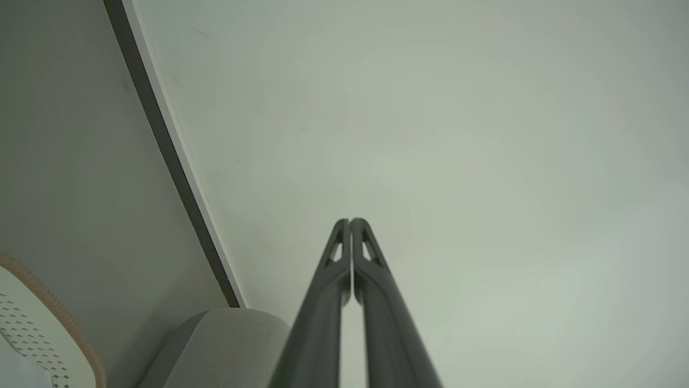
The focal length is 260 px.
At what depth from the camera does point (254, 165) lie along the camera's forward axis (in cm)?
67.1

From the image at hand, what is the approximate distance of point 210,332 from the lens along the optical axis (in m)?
0.639

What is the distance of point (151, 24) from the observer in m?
0.519

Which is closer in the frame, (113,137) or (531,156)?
(113,137)

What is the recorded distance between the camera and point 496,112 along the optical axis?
1.925 feet

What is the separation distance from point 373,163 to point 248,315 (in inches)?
20.36

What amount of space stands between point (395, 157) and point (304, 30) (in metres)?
0.335

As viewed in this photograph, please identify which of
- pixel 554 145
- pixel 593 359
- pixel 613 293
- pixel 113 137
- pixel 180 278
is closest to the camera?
pixel 113 137

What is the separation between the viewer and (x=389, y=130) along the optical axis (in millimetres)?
615

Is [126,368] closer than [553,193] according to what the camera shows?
Yes

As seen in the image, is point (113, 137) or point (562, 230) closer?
point (113, 137)

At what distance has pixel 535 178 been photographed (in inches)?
26.11

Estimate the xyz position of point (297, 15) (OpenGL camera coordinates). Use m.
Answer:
(-0.092, 0.370, -0.507)

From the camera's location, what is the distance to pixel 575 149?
622 millimetres

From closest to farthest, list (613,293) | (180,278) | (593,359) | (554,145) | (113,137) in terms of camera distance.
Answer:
1. (113,137)
2. (554,145)
3. (180,278)
4. (613,293)
5. (593,359)

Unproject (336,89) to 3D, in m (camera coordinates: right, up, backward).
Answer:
(-0.017, 0.252, -0.573)

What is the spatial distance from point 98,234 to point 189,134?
0.289 metres

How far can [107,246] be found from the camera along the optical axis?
1.656 feet

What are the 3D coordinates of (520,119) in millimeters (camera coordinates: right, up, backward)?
(404, 194, -592)

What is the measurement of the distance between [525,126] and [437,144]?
201 mm

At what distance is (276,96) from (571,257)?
96.1 cm

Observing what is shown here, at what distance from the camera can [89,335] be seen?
0.457 metres

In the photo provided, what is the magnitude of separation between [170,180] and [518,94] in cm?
87.1
